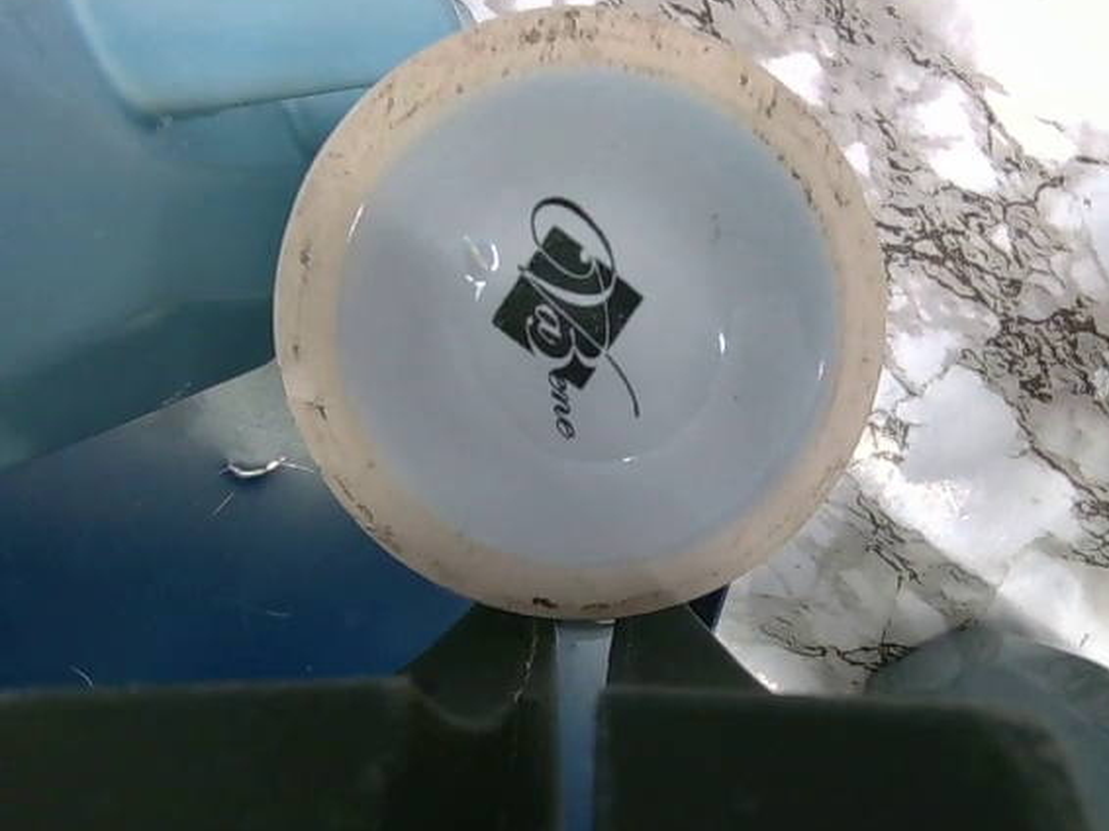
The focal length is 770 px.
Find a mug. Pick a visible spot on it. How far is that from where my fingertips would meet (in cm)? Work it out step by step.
Where the fingertips would meet: pixel (599, 549), depth ≈ 14.9 cm
Mug: pixel (580, 300), depth ≈ 9.3 cm
Ahead = object depth − fingertip depth = 9.3 − 14.9 = -5.6 cm
Right of the fingertips ≈ 0.0 cm
Down from the fingertips ≈ -3.7 cm
Distance = √(ahead² + right² + down²) = √((-5.6)² + 0.0² + (-3.7)²) = 6.7 cm
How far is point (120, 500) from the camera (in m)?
0.174
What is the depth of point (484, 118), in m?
0.085
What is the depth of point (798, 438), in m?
0.094
